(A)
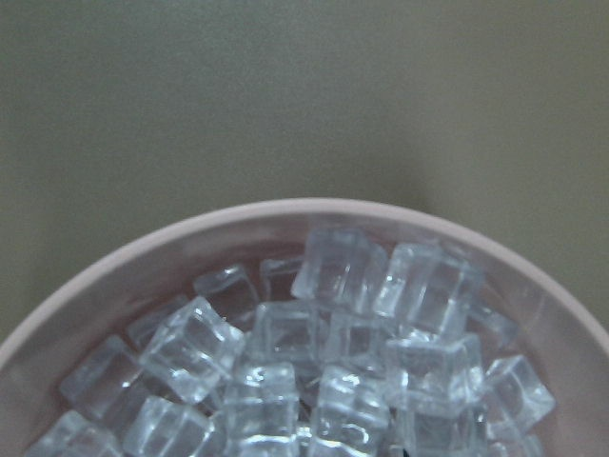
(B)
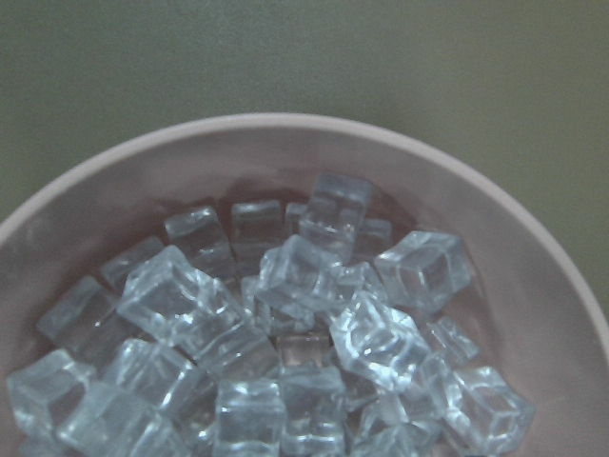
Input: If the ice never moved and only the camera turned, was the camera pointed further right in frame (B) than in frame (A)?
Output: No
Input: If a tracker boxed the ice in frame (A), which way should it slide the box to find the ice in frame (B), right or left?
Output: Right
